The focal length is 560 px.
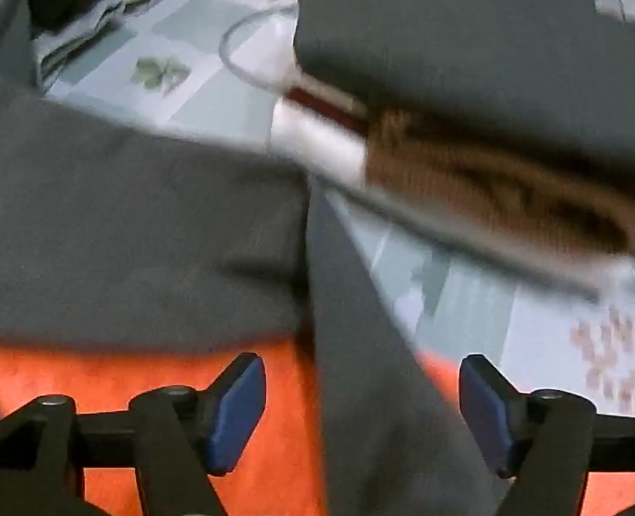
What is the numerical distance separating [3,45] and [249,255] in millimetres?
247

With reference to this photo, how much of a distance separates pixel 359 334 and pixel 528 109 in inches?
5.93

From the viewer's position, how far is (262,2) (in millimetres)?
573

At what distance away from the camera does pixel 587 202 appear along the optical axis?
0.961 feet

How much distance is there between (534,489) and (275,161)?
24.9 cm

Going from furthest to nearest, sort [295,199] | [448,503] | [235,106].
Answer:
1. [235,106]
2. [295,199]
3. [448,503]

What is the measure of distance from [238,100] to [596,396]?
1.169ft

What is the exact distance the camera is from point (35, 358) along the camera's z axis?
0.958ft

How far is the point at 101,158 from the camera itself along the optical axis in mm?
330

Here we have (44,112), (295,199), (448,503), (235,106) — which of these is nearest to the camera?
(448,503)

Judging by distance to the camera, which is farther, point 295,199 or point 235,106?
point 235,106

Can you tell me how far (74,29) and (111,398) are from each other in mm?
339

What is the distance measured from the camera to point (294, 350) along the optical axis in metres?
0.319

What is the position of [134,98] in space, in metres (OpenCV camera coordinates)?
(-0.155, -0.131, 0.443)

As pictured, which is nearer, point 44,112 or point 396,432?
point 396,432

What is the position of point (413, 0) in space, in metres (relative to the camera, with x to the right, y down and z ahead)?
(0.057, -0.159, 0.320)

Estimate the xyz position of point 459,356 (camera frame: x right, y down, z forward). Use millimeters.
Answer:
(86, 61, 333)

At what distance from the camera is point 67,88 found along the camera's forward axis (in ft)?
1.450

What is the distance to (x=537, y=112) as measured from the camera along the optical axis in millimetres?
279

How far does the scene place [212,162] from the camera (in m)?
0.315

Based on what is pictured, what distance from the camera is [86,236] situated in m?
0.310

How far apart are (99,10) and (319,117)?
0.267 meters

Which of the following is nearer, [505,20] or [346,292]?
[346,292]
